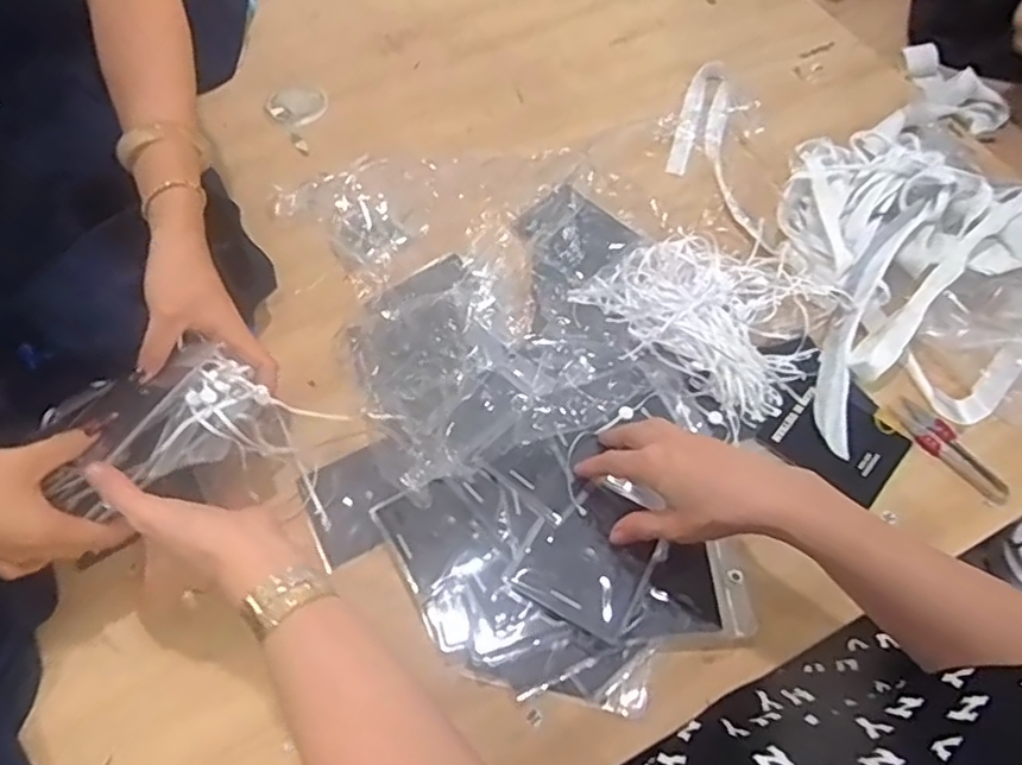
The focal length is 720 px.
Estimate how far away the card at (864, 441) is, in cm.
58.6
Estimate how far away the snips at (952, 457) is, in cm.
57.8
